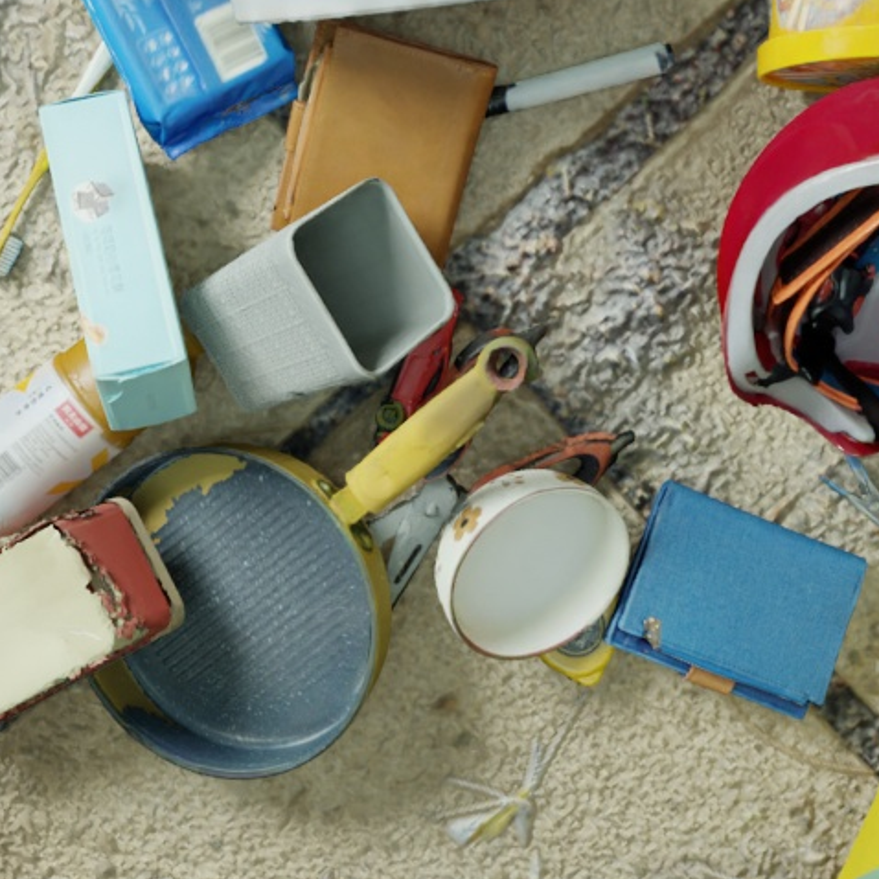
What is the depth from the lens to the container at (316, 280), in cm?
93.1
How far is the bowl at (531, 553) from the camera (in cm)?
96.1
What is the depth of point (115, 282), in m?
0.90
